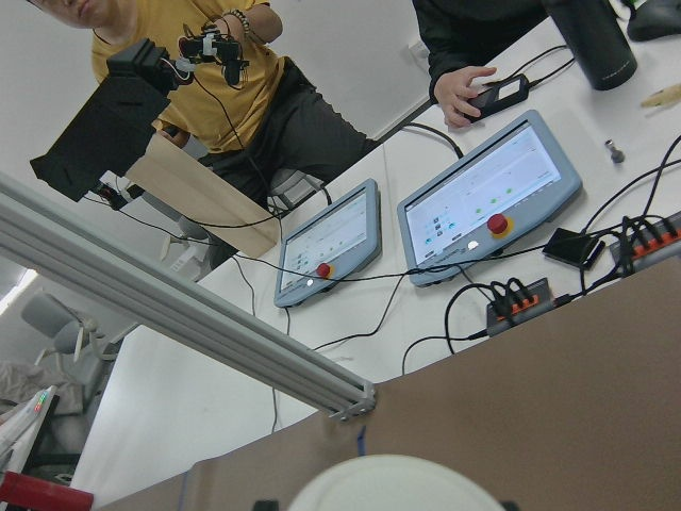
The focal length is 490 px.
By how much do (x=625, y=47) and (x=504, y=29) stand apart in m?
0.402

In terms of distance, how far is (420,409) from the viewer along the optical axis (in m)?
0.561

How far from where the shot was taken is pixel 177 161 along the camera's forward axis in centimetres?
113.5

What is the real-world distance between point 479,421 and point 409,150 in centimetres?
68.7

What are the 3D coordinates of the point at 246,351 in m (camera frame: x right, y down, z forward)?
(-0.105, 0.108, 0.544)

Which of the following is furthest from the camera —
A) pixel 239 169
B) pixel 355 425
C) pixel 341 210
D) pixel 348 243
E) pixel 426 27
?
pixel 239 169

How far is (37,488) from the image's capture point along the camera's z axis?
3.975 feet

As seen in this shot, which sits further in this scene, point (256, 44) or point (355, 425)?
point (256, 44)

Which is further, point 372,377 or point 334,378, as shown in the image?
point 372,377

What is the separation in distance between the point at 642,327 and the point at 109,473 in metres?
1.154

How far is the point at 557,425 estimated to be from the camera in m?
0.456

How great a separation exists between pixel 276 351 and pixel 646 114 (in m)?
0.620

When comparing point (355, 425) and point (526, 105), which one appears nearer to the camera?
point (355, 425)

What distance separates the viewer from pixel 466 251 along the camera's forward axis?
751 mm

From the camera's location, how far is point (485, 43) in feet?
3.684

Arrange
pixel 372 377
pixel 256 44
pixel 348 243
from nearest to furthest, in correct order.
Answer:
pixel 372 377 < pixel 348 243 < pixel 256 44

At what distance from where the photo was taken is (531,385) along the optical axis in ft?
1.617

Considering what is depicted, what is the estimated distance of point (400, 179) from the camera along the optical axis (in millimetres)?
1030

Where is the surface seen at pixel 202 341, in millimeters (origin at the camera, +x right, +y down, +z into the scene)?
(-145, 91, 514)

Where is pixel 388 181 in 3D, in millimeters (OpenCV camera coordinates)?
(101, -156, 1059)

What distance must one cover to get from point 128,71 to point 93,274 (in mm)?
389

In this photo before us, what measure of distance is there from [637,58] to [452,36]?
45.6 centimetres

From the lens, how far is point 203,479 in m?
0.740
